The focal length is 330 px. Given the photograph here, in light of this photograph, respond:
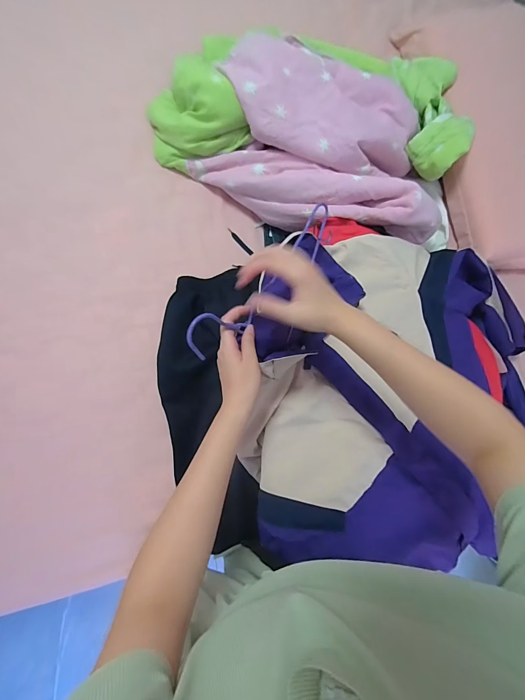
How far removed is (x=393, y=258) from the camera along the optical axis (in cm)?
61.0

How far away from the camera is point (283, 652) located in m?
0.233

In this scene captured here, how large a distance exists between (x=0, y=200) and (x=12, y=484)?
0.670 metres

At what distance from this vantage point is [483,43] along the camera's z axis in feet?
2.914

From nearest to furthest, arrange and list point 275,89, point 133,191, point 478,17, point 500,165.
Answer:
point 275,89 → point 133,191 → point 500,165 → point 478,17

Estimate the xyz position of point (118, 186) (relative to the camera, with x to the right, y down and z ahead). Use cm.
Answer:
(-32.3, -36.7, 73.5)

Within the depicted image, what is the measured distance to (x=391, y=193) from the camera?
66.1cm

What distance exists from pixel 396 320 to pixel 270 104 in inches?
19.67

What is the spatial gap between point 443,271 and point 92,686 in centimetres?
75.8

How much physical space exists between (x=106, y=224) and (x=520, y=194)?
0.990m

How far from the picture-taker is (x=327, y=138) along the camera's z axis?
0.676 metres

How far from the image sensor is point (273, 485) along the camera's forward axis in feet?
1.603

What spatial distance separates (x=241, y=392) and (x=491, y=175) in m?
0.899

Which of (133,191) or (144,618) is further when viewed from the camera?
(133,191)

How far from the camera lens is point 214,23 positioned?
99.6cm

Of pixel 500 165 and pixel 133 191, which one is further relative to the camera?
pixel 500 165

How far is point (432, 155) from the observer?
741 mm

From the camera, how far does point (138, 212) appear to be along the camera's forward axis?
74.6cm

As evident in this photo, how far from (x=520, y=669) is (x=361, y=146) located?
2.635ft

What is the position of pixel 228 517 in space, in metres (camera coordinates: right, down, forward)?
(-0.077, 0.378, 0.737)

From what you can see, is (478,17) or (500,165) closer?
(500,165)

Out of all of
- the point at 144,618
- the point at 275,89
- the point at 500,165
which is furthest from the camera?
the point at 500,165

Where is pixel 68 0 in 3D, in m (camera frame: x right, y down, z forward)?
(-0.521, -0.941, 0.879)
